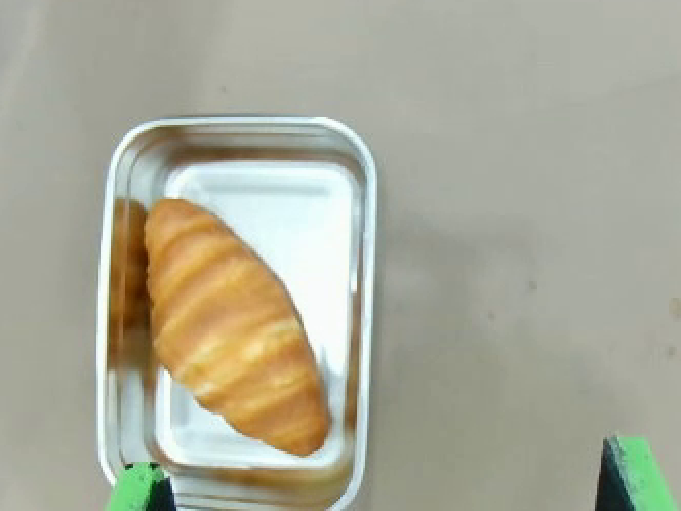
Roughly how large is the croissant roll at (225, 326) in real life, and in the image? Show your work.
Actual size ≈ 12.9 cm
Edges: (146, 246), (327, 428)
Apparent size = √((327 − 146)² + (428 − 246)²) = 257 px
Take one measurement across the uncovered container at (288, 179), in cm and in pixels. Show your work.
Actual size ≈ 13.4 cm
Edges: (99, 312), (372, 322)
Apparent size = √((372 − 99)² + (322 − 312)²) = 273 px
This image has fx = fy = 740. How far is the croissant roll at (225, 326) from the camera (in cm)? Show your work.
Distance = focal length × actual size / apparent size = 740 × 12.9 / 257 = 37.1 cm
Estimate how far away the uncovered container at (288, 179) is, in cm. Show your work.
Distance = focal length × actual size / apparent size = 740 × 13.4 / 273 = 36.3 cm
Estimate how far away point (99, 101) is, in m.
0.391
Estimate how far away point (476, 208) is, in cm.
38.3
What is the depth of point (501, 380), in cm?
38.3
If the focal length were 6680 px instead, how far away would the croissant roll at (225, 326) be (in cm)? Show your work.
Distance = focal length × actual size / apparent size = 6680 × 12.9 / 257 = 335.3 cm
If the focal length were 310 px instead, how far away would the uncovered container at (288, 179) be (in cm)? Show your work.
Distance = focal length × actual size / apparent size = 310 × 13.4 / 273 = 15.2 cm
